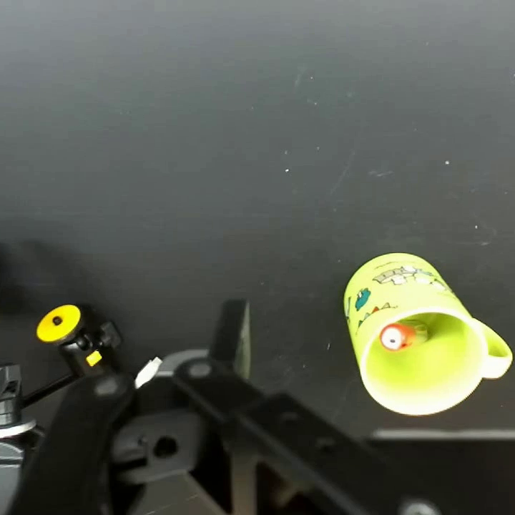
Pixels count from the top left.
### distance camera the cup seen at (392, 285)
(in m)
0.373

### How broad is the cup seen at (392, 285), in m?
0.122

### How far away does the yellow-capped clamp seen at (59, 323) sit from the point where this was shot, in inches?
15.8

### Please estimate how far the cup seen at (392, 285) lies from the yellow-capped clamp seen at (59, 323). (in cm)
25.3

